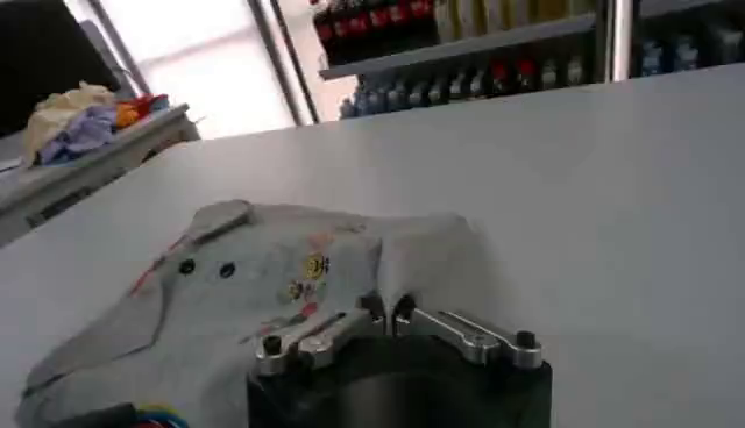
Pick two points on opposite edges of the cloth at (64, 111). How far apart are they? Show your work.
Actual span ≈ 27.2 cm
Edges: (24, 141), (99, 86)
Apparent span = √((99 − 24)² + (141 − 86)²) = 93 px
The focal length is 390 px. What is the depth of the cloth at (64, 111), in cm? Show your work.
Distance = focal length × actual span / apparent span = 390 × 27.2 / 93 = 114.1 cm
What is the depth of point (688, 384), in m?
0.168
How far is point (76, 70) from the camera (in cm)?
128.3
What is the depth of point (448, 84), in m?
1.372
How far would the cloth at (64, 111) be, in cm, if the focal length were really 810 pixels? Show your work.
Distance = focal length × actual span / apparent span = 810 × 27.2 / 93 = 236.9 cm
